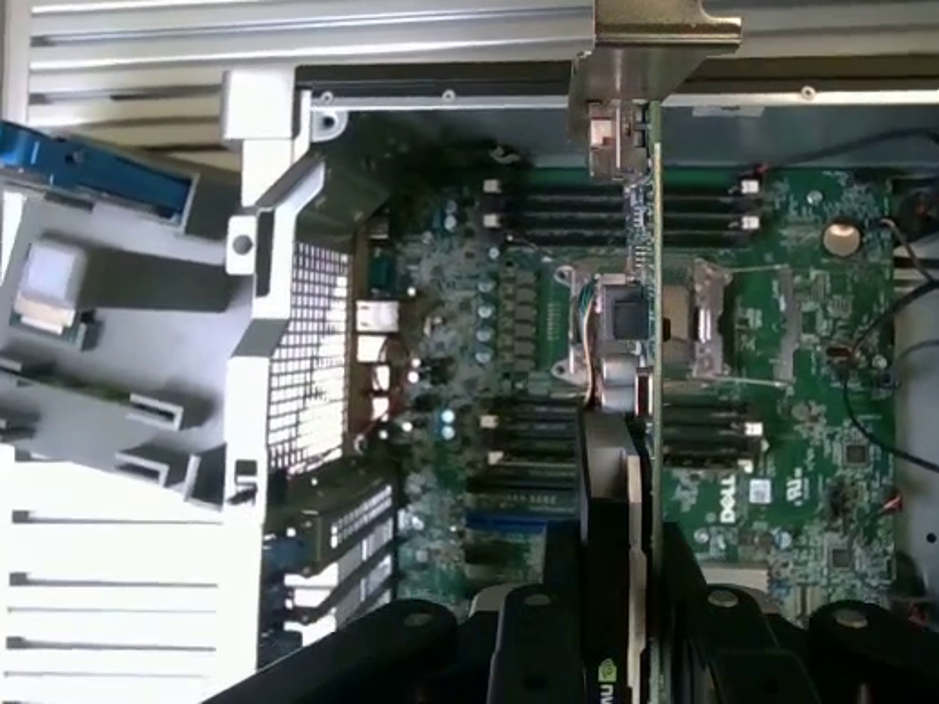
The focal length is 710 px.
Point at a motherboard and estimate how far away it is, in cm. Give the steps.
Position in the image: (500, 263)
Endpoints: (370, 382), (891, 390)
Span in the image = √((891 − 370)² + (390 − 382)²) = 521 px
Actual span ≈ 29.7 cm
Distance = focal length × actual span / span in the image = 710 × 29.7 / 521 = 40.5 cm
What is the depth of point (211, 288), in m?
0.434
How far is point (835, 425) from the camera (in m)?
0.399
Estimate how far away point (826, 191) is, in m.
0.408
